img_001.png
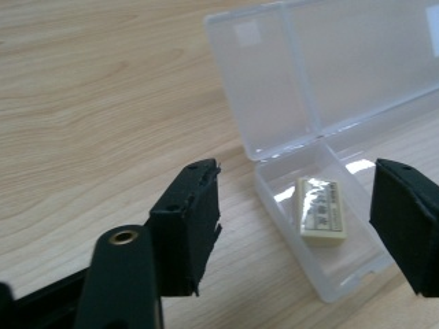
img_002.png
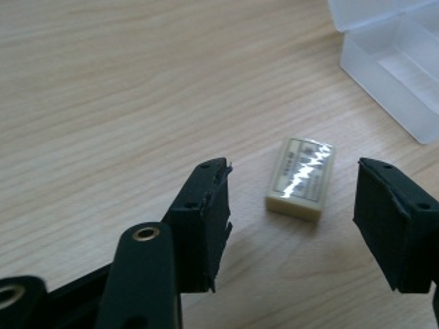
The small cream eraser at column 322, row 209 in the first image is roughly 0.8 inches across.
